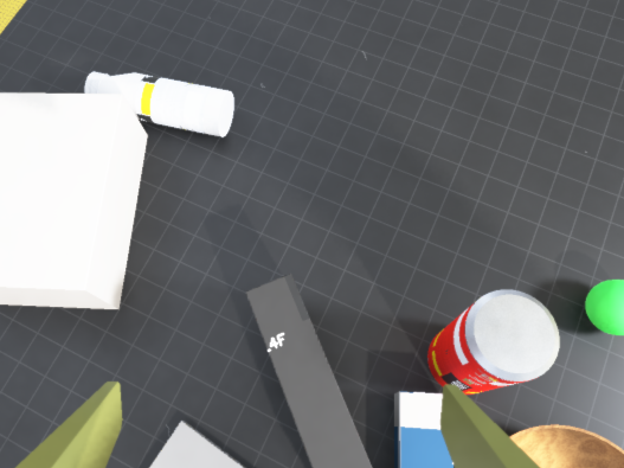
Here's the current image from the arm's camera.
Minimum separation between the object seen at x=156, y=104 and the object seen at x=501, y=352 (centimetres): 26
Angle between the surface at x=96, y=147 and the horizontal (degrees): 0
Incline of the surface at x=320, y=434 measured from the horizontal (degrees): 0
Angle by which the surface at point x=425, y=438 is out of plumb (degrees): 90
